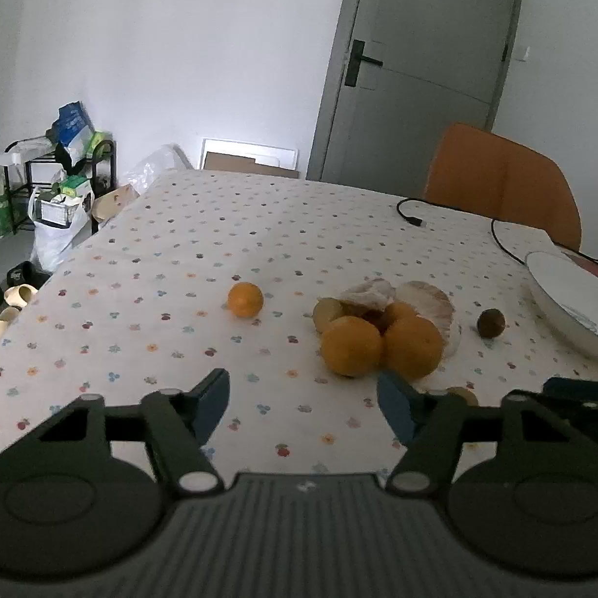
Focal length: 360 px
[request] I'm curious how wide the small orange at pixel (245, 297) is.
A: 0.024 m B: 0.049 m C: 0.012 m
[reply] A
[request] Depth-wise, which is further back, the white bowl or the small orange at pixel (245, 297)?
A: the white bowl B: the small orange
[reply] A
